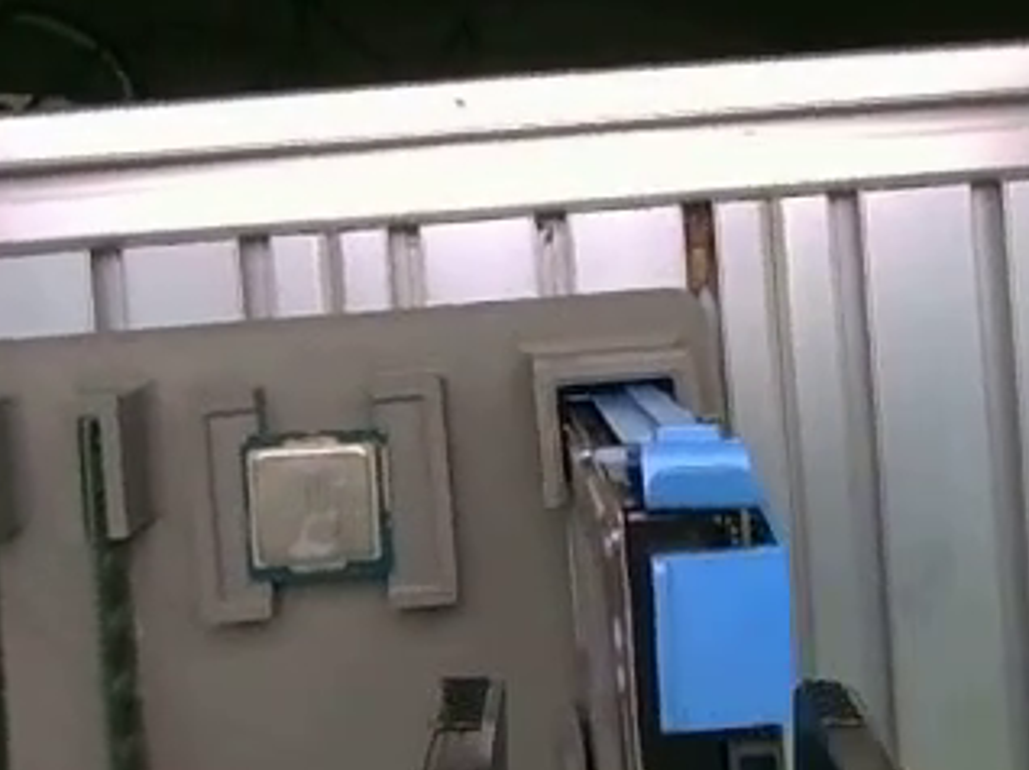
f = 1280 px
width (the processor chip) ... 36 mm.
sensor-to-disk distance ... 187 mm.
